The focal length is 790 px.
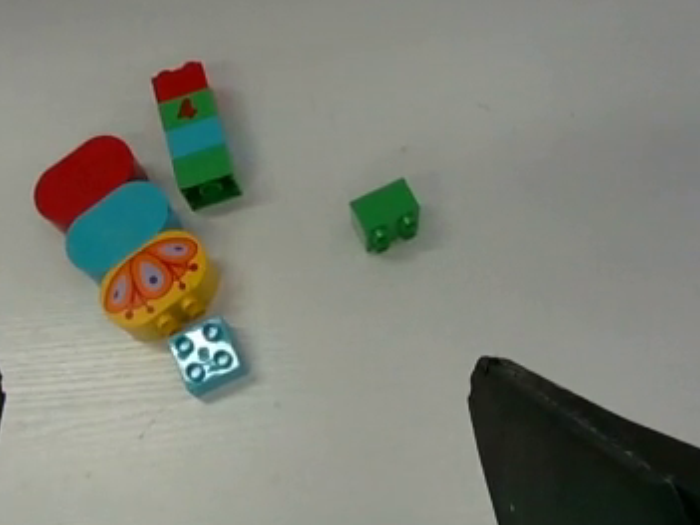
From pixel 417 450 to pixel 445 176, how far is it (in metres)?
0.150

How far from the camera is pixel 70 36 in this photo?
1.630 feet

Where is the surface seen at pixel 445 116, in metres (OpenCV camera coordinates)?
(0.053, -0.083, 0.460)

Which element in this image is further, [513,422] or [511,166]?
[511,166]

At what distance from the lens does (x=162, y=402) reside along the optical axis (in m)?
0.416

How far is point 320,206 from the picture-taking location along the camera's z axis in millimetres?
447

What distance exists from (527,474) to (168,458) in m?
0.315

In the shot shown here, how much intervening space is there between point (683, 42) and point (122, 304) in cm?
34.0

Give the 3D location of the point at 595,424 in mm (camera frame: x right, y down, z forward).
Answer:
(32, 22, 111)

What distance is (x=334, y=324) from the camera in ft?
1.393

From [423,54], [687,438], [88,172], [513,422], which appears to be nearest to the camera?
[513,422]

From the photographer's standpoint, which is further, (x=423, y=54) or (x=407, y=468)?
(x=423, y=54)

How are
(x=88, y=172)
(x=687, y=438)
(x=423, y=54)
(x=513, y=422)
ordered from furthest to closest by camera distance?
1. (x=423, y=54)
2. (x=88, y=172)
3. (x=687, y=438)
4. (x=513, y=422)

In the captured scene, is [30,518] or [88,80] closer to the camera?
[30,518]

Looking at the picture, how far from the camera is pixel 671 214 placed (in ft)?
1.421

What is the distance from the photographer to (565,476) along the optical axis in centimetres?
11.1

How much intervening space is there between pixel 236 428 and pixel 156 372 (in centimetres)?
5.5

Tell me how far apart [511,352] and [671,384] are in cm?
7.5

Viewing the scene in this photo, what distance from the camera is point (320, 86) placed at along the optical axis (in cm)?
47.2

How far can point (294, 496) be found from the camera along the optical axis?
0.397 metres

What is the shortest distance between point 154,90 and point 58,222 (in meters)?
0.094

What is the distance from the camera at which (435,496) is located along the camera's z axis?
1.293 ft

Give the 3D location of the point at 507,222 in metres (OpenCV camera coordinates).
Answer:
(0.082, -0.021, 0.437)
